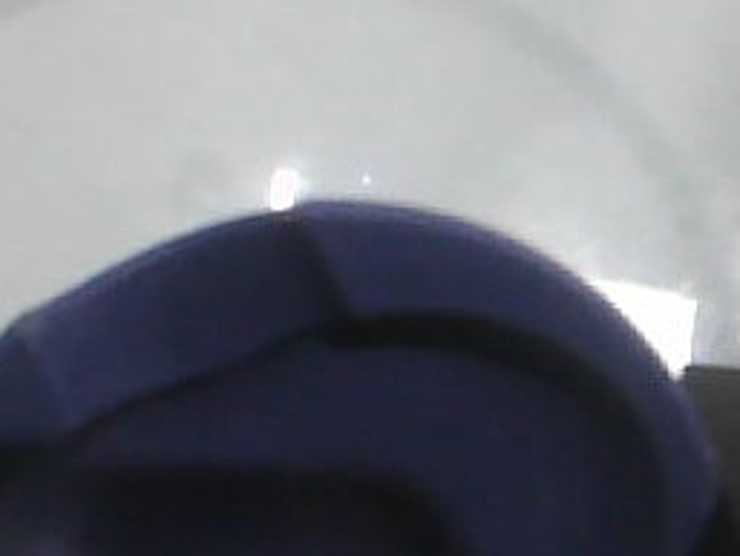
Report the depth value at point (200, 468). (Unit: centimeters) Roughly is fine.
9 centimeters
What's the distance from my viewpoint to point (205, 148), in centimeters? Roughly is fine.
22 centimeters
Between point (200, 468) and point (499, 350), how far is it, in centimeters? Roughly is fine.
2 centimeters
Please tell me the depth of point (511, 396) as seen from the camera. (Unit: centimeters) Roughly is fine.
9 centimeters
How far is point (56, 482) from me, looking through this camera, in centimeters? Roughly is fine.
9 centimeters
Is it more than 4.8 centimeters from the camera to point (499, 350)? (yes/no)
yes
